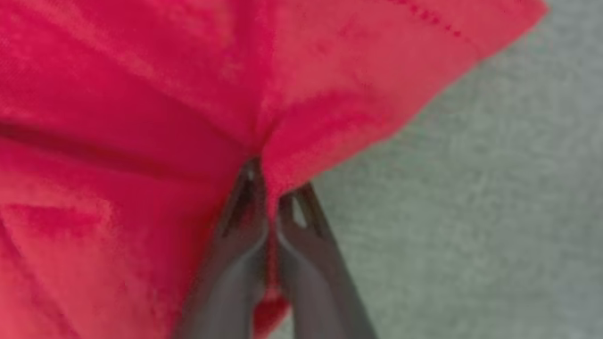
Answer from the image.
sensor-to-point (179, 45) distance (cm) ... 9
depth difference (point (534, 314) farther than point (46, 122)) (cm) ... 4
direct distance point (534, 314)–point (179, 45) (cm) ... 12
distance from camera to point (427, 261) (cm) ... 12
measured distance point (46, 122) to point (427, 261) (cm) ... 10
